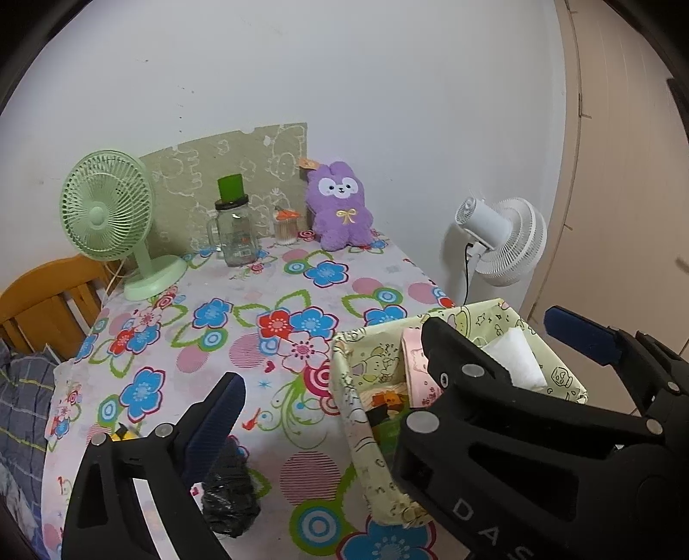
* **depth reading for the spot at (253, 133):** 19.7 in
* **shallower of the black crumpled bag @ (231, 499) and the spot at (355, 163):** the black crumpled bag @ (231, 499)
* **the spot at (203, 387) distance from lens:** 11.3 in
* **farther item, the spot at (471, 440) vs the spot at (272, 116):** the spot at (272, 116)
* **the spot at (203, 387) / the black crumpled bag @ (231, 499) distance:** 6.6 in
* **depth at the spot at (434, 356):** 3.5 in
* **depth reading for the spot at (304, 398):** 11.1 in
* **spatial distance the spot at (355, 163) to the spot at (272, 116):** 9.6 in
